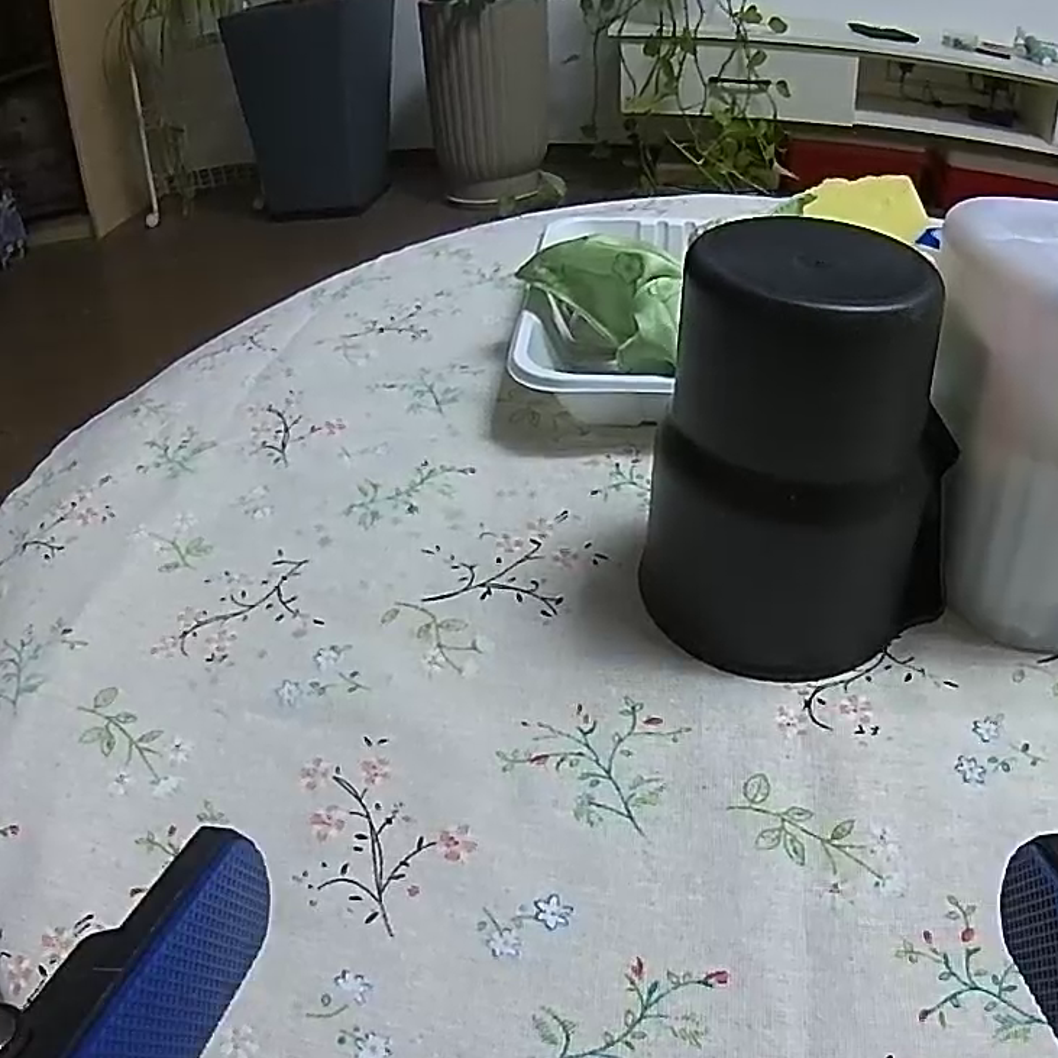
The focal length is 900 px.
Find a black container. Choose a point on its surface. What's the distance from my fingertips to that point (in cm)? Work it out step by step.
Where the fingertips would meet: pixel (627, 818), depth ≈ 13.1 cm
Black container: pixel (801, 455), depth ≈ 21.7 cm
Ahead = object depth − fingertip depth = 21.7 − 13.1 = 8.6 cm
Right of the fingertips ≈ 4.3 cm
Down from the fingertips ≈ -6.7 cm
Total distance = √(ahead² + right² + down²) = √(8.6² + 4.3² + (-6.7)²) = 11.7 cm
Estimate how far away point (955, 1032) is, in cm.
17.6
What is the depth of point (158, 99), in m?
1.860
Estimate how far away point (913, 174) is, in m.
1.857
